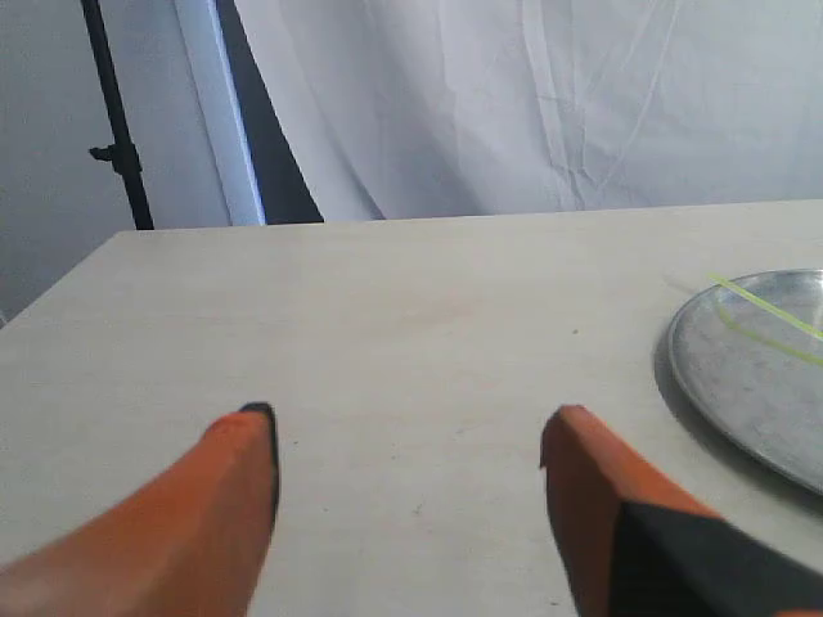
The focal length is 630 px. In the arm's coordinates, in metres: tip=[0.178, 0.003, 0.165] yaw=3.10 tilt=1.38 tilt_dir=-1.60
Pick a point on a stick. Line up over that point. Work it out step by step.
Stick: pixel (765, 305)
Spot straight below the gripper: below the picture
Offset right in the picture: about 0.242 m
Offset up in the picture: about 0.299 m
Picture right, in the arm's axes = (cos(yaw), sin(yaw)) = (cos(3.10), sin(3.10)) = (-0.999, 0.042)
Picture up, in the arm's axes = (-sin(yaw), cos(yaw)) = (-0.042, -0.999)
Move = offset right * picture right + offset up * picture up = 0.242 * (-0.999, 0.042) + 0.299 * (-0.042, -0.999) = (-0.254, -0.289) m
New position = tip + move = (0.178, 0.003) + (-0.254, -0.289) = (-0.076, -0.286) m
Distance to move = sqrt((-0.254)^2 + (-0.289)^2) = 0.385 m
Already lined up (within 0.02 m)? 0.385 >= 0.02, so no
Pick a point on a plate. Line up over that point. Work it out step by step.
Plate: pixel (746, 387)
Spot straight below the gripper: below the picture
Offset right in the picture: about 0.192 m
Offset up in the picture: about 0.216 m
Picture right, in the arm's axes = (cos(yaw), sin(yaw)) = (cos(3.10), sin(3.10)) = (-0.999, 0.042)
Picture up, in the arm's axes = (-sin(yaw), cos(yaw)) = (-0.042, -0.999)
Move = offset right * picture right + offset up * picture up = 0.192 * (-0.999, 0.042) + 0.216 * (-0.042, -0.999) = (-0.201, -0.208) m
New position = tip + move = (0.178, 0.003) + (-0.201, -0.208) = (-0.023, -0.205) m
Distance to move = sqrt((-0.201)^2 + (-0.208)^2) = 0.289 m
Already lined up (within 0.02 m)? 0.289 >= 0.02, so no
